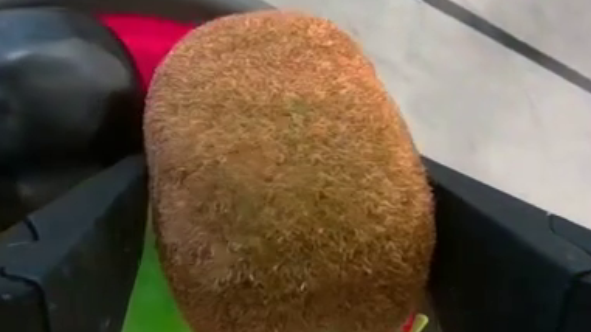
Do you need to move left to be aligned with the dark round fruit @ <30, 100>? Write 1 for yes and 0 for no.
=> 1
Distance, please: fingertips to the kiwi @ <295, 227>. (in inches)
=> Estimated at 1.2 inches.
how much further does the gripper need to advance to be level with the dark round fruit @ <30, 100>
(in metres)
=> Estimated 0.008 metres.
